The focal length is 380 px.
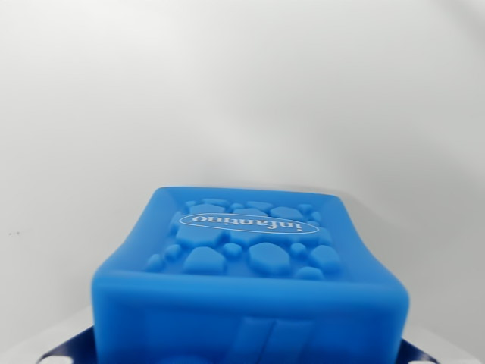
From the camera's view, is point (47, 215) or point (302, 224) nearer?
point (302, 224)

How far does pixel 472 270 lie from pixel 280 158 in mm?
75

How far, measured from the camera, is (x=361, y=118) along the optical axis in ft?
0.375

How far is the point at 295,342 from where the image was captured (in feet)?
0.240

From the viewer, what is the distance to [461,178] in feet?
0.394

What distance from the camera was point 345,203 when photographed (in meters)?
0.122

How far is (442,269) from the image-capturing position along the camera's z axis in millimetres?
129

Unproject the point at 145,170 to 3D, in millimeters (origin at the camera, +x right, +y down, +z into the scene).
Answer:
(-32, -4, 118)

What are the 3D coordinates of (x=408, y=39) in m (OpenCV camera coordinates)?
(0.045, -0.040, 0.108)

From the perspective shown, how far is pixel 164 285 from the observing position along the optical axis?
0.069m

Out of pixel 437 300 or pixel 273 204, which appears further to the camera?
pixel 437 300

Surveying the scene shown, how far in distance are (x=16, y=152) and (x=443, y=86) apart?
0.417 ft

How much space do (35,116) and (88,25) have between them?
0.100 feet

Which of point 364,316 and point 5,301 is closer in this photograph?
point 364,316

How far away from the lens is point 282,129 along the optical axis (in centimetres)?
11.5

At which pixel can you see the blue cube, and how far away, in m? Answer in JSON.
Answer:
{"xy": [250, 281], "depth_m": 0.071}

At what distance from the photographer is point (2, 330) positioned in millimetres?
132

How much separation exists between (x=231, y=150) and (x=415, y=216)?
6.3 cm
